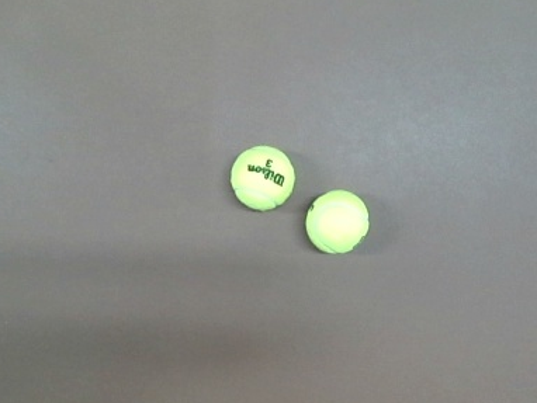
### Teleop here, how wide is the printed ball at pixel [262, 176] so I can set the jaws? Give it in mm. Roughly is fine.
69 mm.

### How far into the scene is the plain ball at pixel [336, 222], counting from the camera? Give it in mm. Roughly is fine.
562 mm.

### Length of the straight line joining the plain ball at pixel [336, 222] and the printed ball at pixel [262, 176]? Give it in mm. Roughly is fine.
90 mm.

### What width must the gripper clear to close on the plain ball at pixel [336, 222]? Give it in mm. Roughly is fine.
66 mm.

### distance camera the printed ball at pixel [262, 176]
Give it in mm. Roughly is fine.
559 mm.

